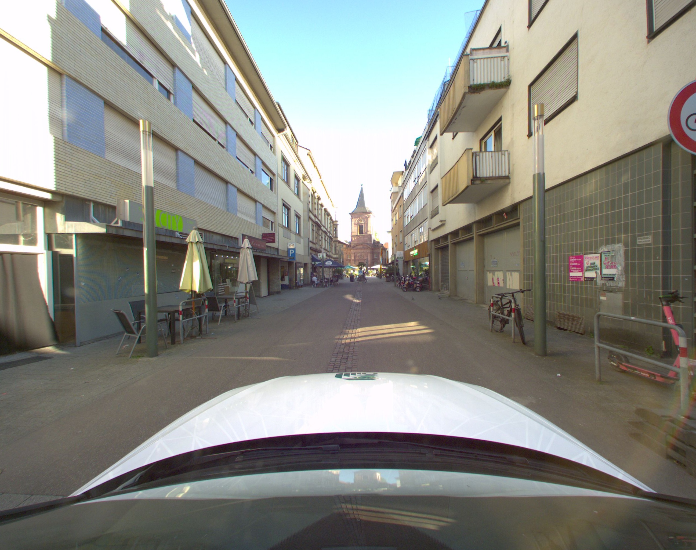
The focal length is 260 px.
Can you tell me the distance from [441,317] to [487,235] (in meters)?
5.09

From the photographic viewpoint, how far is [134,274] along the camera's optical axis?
7133 millimetres

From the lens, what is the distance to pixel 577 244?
20.1 ft

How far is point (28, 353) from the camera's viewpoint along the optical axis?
503cm

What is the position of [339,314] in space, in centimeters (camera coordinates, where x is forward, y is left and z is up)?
(979, 52, -151)

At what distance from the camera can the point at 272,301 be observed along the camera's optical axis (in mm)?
13785

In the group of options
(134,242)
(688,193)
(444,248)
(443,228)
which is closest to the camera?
(688,193)

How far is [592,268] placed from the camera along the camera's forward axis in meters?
5.70

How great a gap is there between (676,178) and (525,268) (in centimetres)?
408

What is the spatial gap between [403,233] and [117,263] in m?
27.8

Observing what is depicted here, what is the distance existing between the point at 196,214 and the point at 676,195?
495 inches

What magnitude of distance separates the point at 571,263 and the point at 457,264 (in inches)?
350

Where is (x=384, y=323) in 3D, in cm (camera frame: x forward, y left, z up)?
(791, -97, -149)

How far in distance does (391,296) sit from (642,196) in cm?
1261

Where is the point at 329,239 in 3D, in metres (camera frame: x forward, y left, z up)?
(50.19, 4.54, 6.45)

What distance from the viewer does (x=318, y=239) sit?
37739mm

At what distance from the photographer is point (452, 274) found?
15.3m

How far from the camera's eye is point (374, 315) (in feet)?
31.0

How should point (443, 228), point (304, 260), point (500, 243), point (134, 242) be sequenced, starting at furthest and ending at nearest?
point (304, 260), point (443, 228), point (500, 243), point (134, 242)

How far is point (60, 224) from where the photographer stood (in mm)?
5608

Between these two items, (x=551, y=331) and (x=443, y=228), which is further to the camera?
(x=443, y=228)

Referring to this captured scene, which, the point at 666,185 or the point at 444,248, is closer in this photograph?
the point at 666,185
